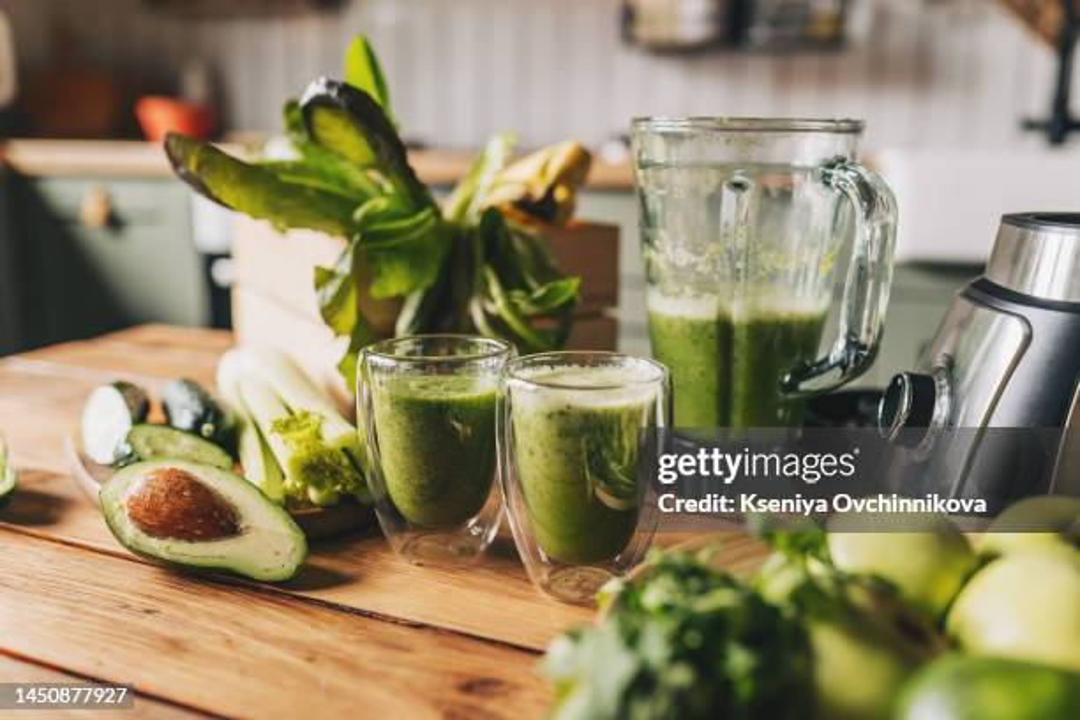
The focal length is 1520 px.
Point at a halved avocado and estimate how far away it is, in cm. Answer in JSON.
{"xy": [202, 519], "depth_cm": 76.8}
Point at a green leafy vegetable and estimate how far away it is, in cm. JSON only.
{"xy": [406, 219], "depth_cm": 90.7}
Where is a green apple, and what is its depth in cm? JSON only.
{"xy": [909, 558], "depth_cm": 67.3}
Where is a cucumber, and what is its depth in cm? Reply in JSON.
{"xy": [175, 447], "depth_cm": 87.1}
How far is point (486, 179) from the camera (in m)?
0.977
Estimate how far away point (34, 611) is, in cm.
73.7
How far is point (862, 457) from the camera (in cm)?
81.2
